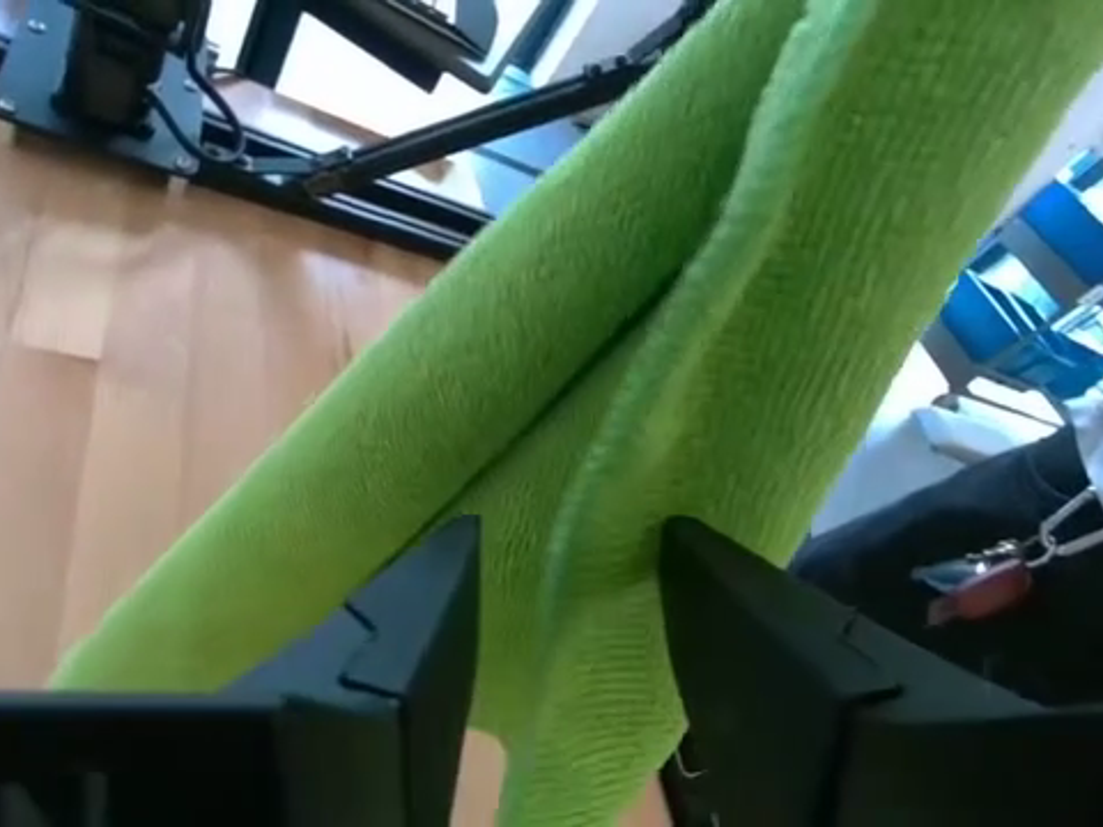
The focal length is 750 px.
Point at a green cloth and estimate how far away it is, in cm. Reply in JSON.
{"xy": [685, 366], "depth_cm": 10.0}
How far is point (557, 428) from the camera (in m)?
0.12
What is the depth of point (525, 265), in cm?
10.8
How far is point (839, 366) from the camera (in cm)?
9.9
